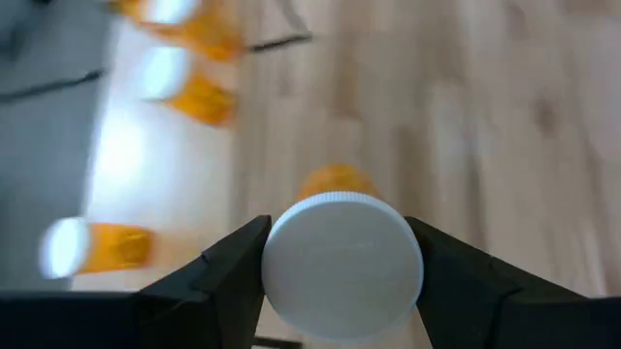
What is the true 3D distance from the spot at pixel x=378, y=129 to the medicine bottle at x=342, y=261, in cm? 30.9
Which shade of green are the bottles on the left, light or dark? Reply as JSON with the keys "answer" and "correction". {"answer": null, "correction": "The bottles on the left are orange, not green."}
Which one is closer up, the medicine bottle at x=342, y=261 or the spot at pixel x=346, y=88? medicine bottle at x=342, y=261
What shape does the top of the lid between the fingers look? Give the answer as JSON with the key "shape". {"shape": "round"}
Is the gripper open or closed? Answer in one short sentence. The gripper is closed around an object.
What is the distance between the spot at pixel x=95, y=15 and the spot at pixel x=59, y=100, measured point to point, in cm? 61.8
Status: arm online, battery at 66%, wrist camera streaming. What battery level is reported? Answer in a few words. 66%
